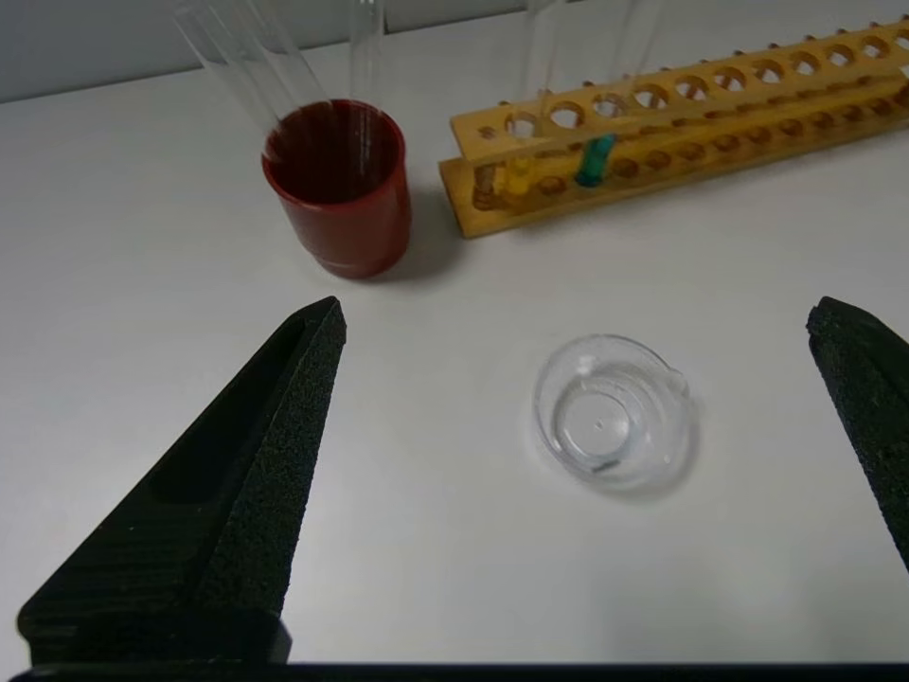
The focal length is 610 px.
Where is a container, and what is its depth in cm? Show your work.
Location: (614, 424)
Edge pixels: (533, 413), (696, 413)
Size in the image = 696 - 533 = 163 px
Actual size ≈ 10.7 cm
Distance from the camera = focal length * actual size / size in the image = 610 * 10.7 / 163 = 40.0 cm
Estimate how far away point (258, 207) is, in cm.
44.7
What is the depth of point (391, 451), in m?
0.38
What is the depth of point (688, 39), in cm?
54.3
